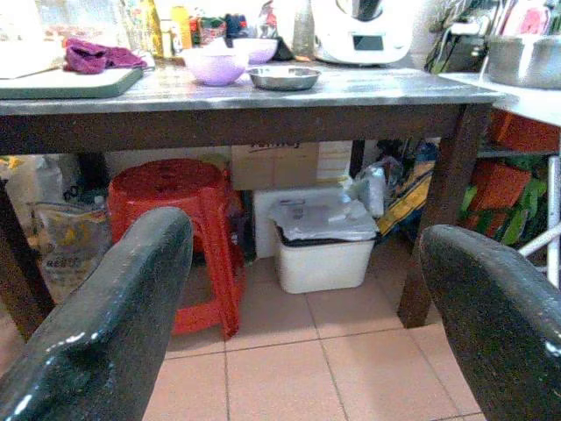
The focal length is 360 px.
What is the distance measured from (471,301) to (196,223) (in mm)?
838

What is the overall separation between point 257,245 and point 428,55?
3.134 ft

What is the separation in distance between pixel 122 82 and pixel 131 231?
0.690 metres

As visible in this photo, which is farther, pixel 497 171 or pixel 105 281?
pixel 497 171

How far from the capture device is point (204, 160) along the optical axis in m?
1.241

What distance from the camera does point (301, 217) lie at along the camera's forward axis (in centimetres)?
115.5

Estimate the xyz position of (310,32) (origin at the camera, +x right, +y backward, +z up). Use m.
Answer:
(0.094, -1.213, 0.609)

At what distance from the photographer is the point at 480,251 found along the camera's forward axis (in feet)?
0.257

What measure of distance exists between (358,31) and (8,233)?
1.017 m

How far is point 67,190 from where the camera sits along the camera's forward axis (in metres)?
1.179

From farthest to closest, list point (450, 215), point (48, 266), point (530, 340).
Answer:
1. point (48, 266)
2. point (450, 215)
3. point (530, 340)

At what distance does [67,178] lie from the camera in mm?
1174

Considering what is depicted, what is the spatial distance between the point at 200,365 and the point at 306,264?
0.430 metres

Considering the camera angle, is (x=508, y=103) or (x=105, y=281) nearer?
(x=105, y=281)

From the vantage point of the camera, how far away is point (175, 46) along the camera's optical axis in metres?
1.015

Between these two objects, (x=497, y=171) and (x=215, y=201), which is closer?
(x=215, y=201)

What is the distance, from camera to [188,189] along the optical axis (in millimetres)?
878

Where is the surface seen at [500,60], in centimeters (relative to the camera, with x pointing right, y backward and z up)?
(52.0, -84.4, 35.8)

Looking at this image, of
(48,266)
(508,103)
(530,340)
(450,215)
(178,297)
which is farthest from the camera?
(48,266)

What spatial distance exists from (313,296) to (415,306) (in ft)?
1.110

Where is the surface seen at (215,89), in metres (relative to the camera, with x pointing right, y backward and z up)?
(-0.134, -0.703, 0.237)

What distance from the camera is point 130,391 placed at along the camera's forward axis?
66mm

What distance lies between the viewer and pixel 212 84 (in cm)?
74.2
